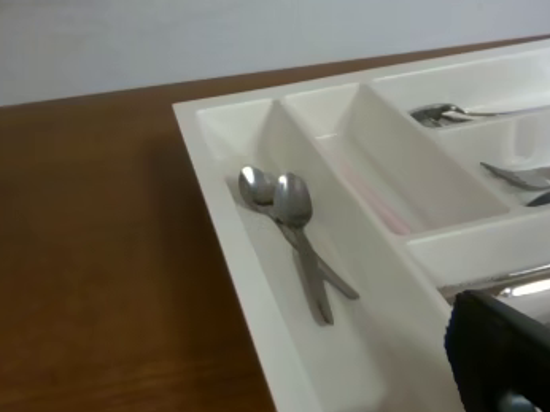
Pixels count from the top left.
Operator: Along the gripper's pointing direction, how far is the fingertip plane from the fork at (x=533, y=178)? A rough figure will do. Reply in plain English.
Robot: The along-axis distance from the fingertips to the fork at (x=533, y=178) works out to 27 cm.
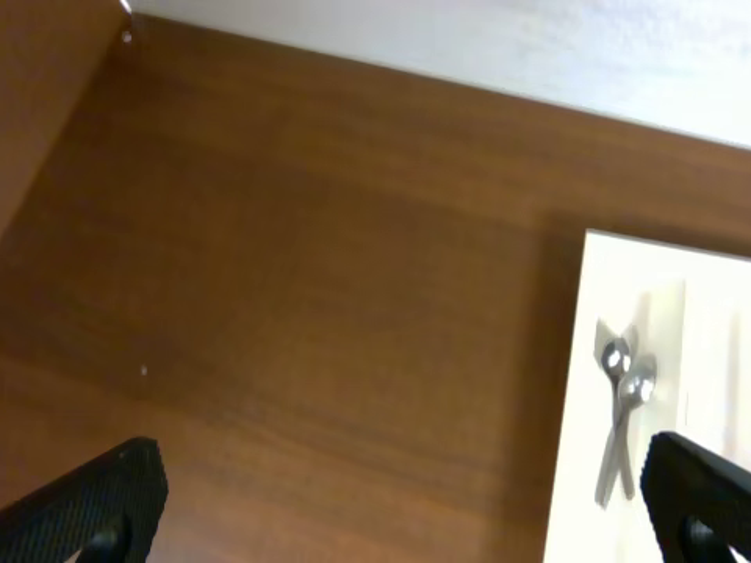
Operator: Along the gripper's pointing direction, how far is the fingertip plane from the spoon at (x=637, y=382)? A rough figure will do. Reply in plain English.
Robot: The along-axis distance from the fingertips to the spoon at (x=637, y=382) works out to 30 cm.
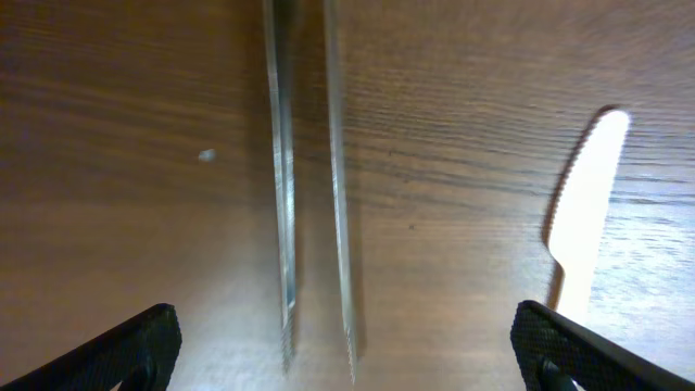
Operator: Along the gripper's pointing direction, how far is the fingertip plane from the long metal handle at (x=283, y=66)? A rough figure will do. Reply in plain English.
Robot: The along-axis distance from the fingertips to the long metal handle at (x=283, y=66) works out to 9 cm.
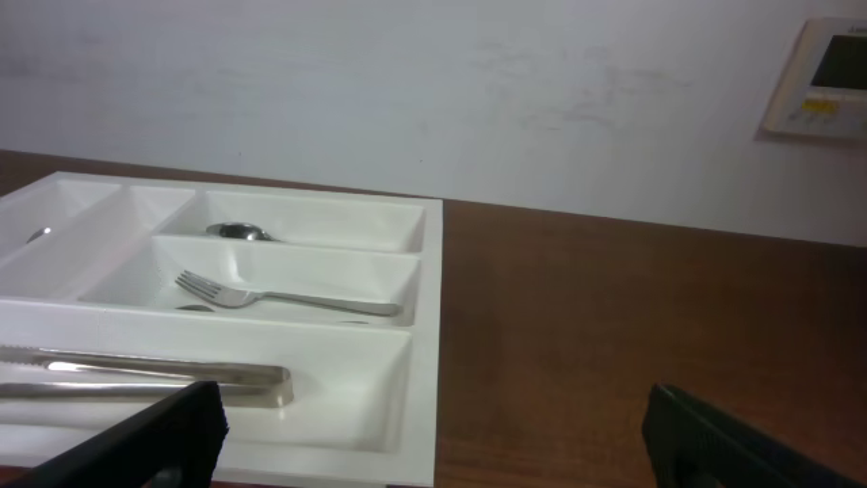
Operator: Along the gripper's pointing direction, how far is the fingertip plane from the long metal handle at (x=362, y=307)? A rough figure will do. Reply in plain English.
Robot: The along-axis distance from the fingertips to the long metal handle at (x=362, y=307) works out to 26 cm.
